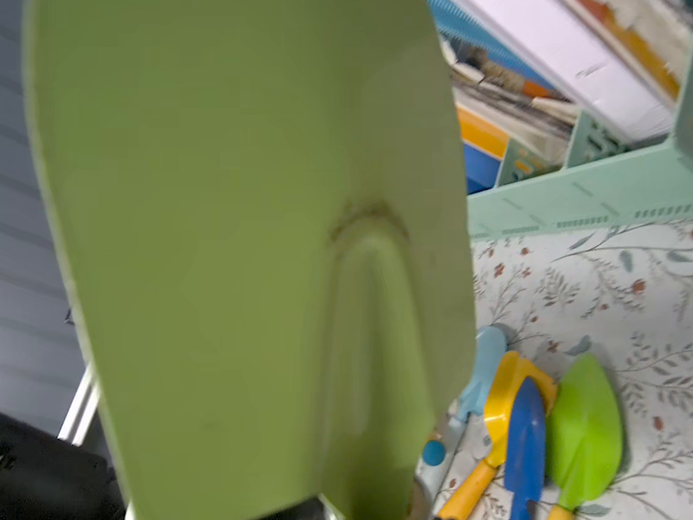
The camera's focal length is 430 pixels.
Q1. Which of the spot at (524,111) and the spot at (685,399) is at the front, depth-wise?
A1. the spot at (685,399)

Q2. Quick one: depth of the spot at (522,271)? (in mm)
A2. approx. 455 mm

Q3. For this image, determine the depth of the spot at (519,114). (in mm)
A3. approx. 368 mm

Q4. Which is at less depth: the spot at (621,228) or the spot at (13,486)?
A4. the spot at (13,486)

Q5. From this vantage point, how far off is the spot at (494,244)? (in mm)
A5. approx. 519 mm

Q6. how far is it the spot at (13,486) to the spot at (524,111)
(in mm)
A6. approx. 408 mm

